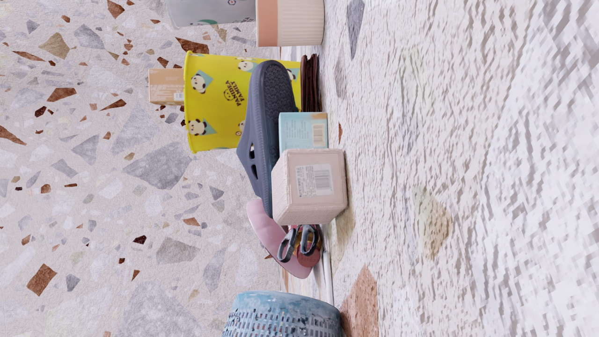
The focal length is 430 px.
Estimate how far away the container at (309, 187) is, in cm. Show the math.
Opposite edges: (271, 187), (346, 187)
True size ≈ 10.1 cm
Size in pixels = 346 − 271 = 75 px
Distance from the camera = focal length × true size / size in pixels = 430 × 10.1 / 75 = 57.9 cm
